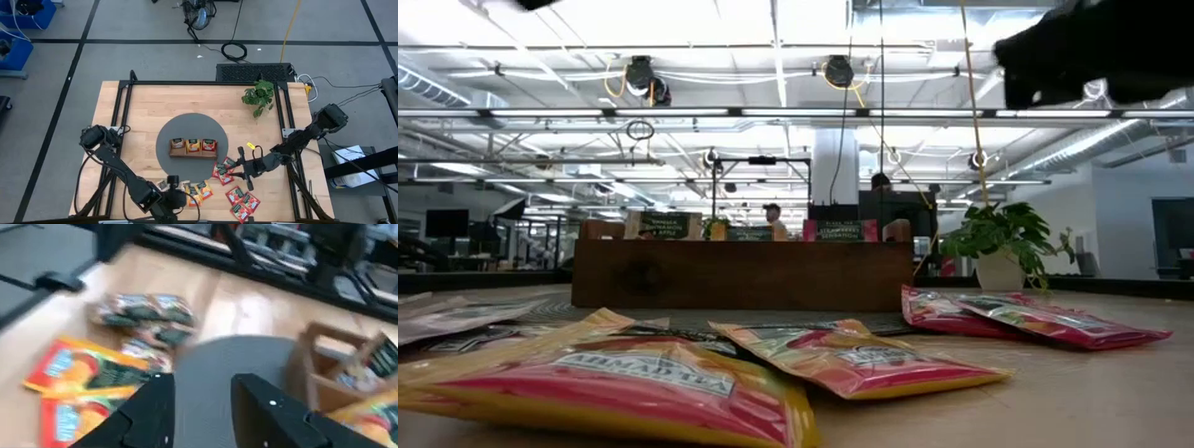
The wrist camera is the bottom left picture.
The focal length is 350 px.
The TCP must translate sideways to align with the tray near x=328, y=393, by 12.8 cm right.
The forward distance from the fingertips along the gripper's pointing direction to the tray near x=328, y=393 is 16.7 cm.
